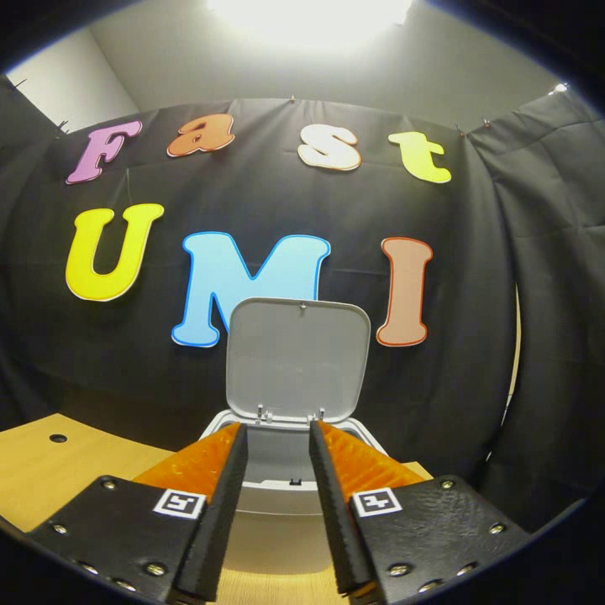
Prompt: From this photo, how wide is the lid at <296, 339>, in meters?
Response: That'd be about 0.194 meters.

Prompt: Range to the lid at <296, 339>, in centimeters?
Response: It's about 35.6 centimeters away.

